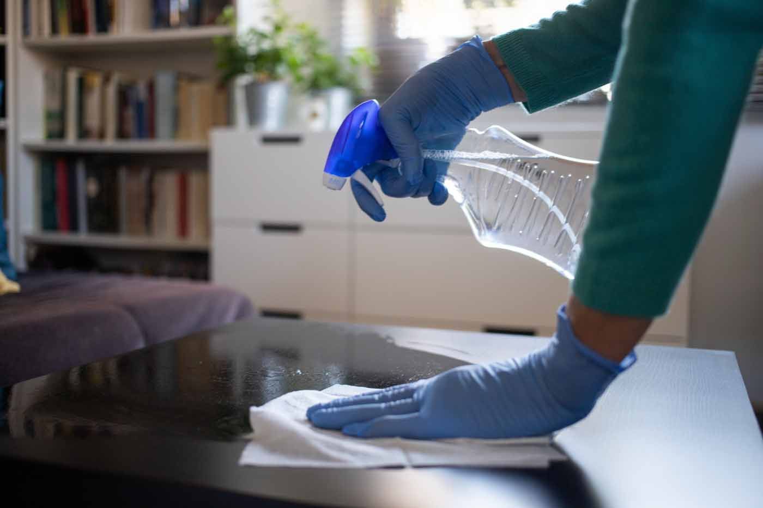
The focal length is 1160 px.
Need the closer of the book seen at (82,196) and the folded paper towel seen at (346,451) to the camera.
The folded paper towel.
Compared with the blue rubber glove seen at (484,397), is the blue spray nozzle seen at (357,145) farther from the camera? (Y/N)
Y.
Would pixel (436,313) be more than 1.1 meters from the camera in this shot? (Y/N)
Y.
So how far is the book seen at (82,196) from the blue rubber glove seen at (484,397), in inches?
91 inches.
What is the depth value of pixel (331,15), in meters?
2.78 meters.
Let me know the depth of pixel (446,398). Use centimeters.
76 centimeters.
